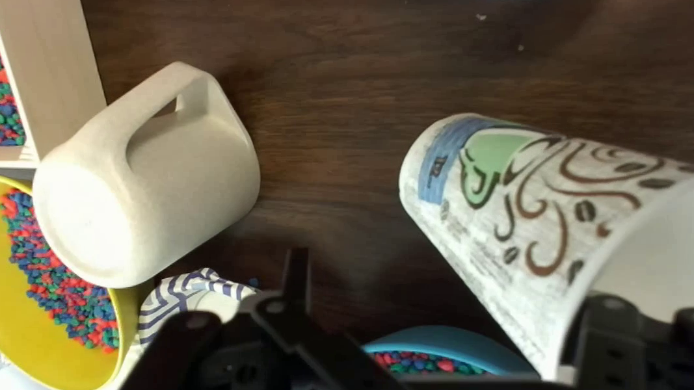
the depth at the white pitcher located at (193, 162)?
Maybe 25.6 cm.
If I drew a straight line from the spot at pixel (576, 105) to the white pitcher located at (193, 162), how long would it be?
The distance is about 19.3 cm.
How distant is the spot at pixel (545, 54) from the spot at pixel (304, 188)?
Roughly 15.2 cm.
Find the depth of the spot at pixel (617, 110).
22.2 cm or so.
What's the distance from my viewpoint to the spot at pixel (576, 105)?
It's about 22.7 cm away.
